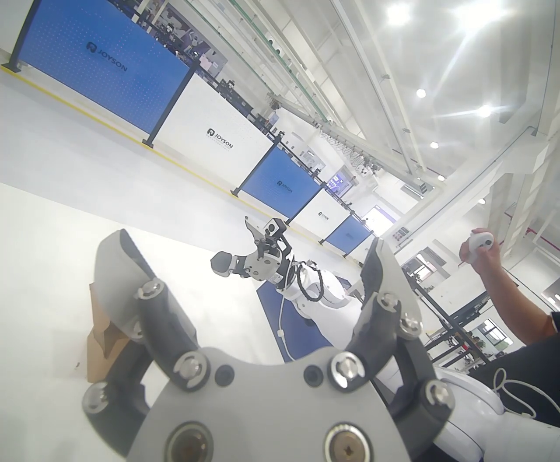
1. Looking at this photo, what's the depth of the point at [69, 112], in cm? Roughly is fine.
199 cm
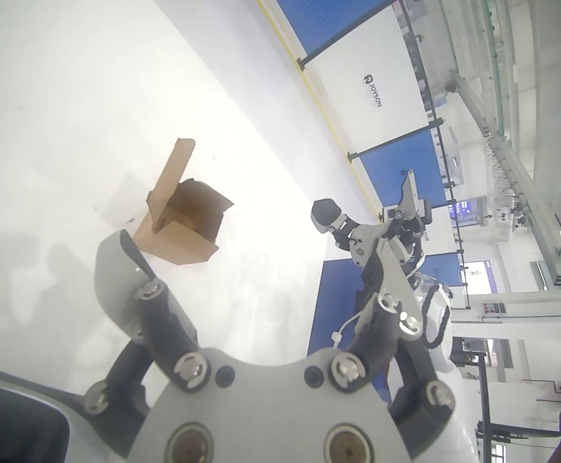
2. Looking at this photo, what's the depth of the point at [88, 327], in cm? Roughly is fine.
24 cm
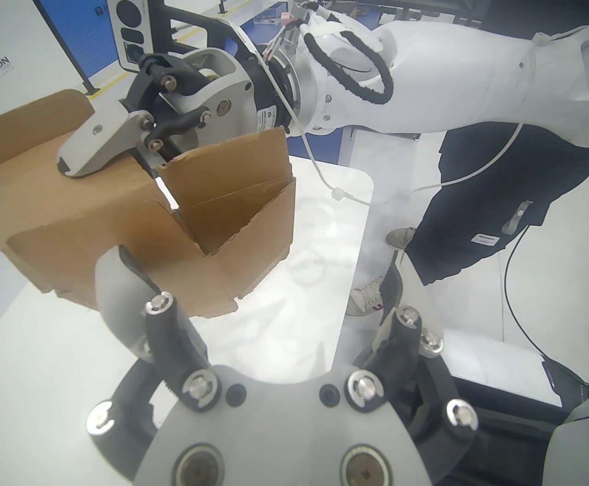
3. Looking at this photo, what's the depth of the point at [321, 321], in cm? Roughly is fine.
34 cm
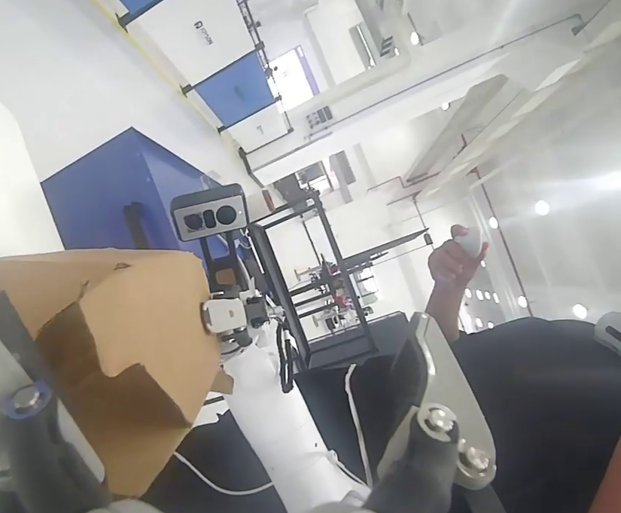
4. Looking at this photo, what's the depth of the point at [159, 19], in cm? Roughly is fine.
352 cm
